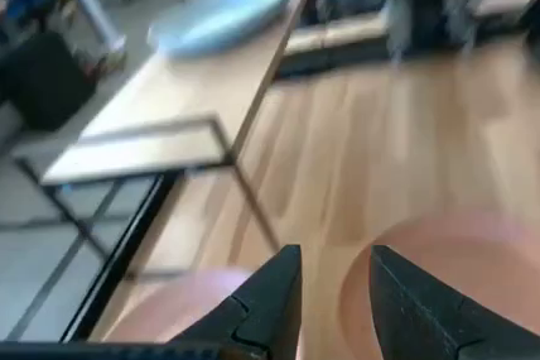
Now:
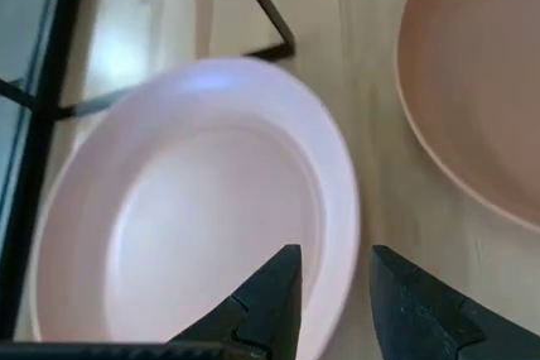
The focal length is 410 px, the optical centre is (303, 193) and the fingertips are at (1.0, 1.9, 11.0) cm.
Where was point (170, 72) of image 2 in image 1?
[211, 270]
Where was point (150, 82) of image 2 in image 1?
[198, 273]
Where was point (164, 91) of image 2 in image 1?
[203, 280]
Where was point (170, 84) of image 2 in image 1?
[209, 278]
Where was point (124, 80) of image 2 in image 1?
[177, 262]
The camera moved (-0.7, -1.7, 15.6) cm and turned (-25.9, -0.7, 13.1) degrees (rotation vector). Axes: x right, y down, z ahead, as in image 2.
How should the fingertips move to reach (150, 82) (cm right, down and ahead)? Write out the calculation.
Match in image 1: (198, 273)
Lens distortion: small
Without the rotation = (198, 273) rotated by (25.9, 0.7, -13.1) degrees = (202, 108)
Parallax in x = 202 - 150 = 52 px
Pixels from centre = 202 - 303 = -101 px
Depth = (focal length * move right - pixels from centre * move ahead) / parallax = (410 * (-0.7) - (-101) * 15.6) / 52 = (-287 - (-1575.6)) / 52 = 1288.6 / 52 = 24.8 cm
Right of the camera = (x - centre x) * depth / focal length = (150 - 303) * 24.8 / 410 = -9.3 cm
Down from the camera = (y - centre y) * depth / focal length = (82 - 193) * 24.8 / 410 = -6.7 cm
Offset = (right, down, depth) - fingertips = (-9.3, -6.7, 24.8) - (1.0, 1.9, 11.0) = (-10.3, -8.6, 13.8) cm
Would the fingertips close on that exact spot? no
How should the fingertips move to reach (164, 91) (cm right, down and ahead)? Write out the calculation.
Match in image 1: (203, 280)
Lens distortion: small
Without the rotation = (203, 280) rotated by (25.9, 0.7, -13.1) degrees = (210, 113)
Parallax in x = 210 - 164 = 46 px
Pixels from centre = 210 - 303 = -93 px
Depth = (focal length * move right - pixels from centre * move ahead) / parallax = (410 * (-0.7) - (-93) * 15.6) / 46 = (-287 - (-1450.8)) / 46 = 1163.8 / 46 = 25.3 cm
Right of the camera = (x - centre x) * depth / focal length = (164 - 303) * 25.3 / 410 = -8.6 cm
Down from the camera = (y - centre y) * depth / focal length = (91 - 193) * 25.3 / 410 = -6.3 cm
Offset = (right, down, depth) - fingertips = (-8.6, -6.3, 25.3) - (1.0, 1.9, 11.0) = (-9.6, -8.2, 14.3) cm
Would the fingertips close on that exact spot? no
